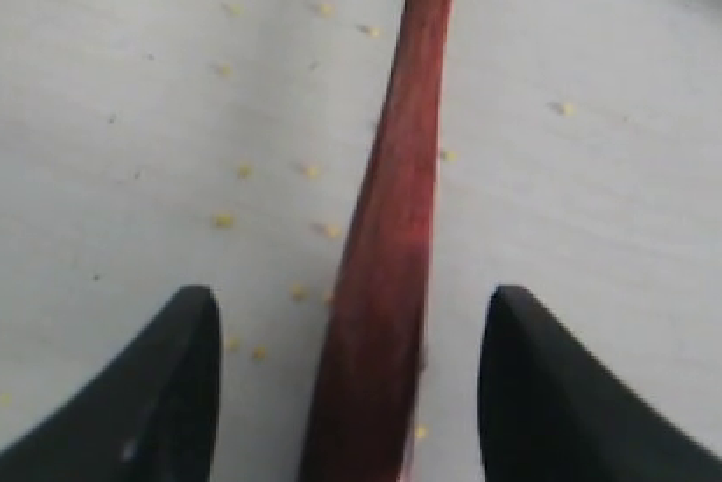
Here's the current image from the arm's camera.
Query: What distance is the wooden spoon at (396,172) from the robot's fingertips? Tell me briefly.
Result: The gap is 3.2 centimetres.
